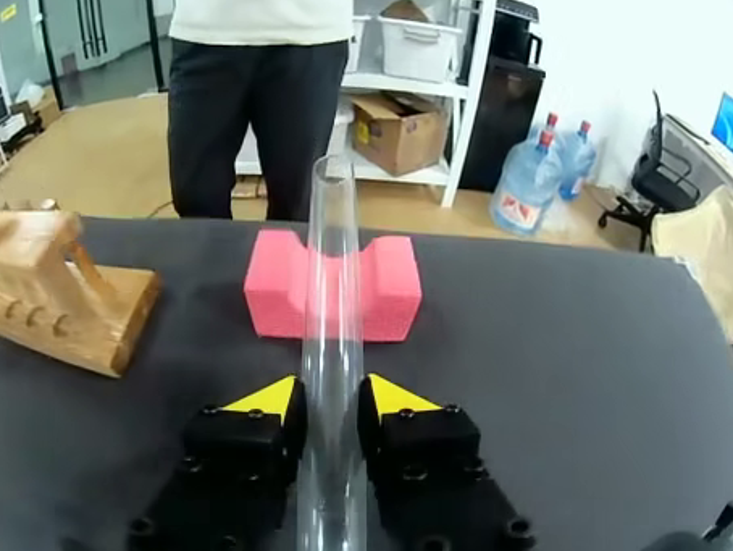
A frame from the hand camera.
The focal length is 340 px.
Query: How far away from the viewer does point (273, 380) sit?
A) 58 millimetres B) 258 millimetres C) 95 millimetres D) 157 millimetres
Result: D
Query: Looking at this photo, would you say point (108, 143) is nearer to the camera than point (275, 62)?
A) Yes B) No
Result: B
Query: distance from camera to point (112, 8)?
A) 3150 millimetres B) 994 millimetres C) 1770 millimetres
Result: C
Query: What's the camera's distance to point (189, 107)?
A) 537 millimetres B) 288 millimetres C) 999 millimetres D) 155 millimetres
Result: A
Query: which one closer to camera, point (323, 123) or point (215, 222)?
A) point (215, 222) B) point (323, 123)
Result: A
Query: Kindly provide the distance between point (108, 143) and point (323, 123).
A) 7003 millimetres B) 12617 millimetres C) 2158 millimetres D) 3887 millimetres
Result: C
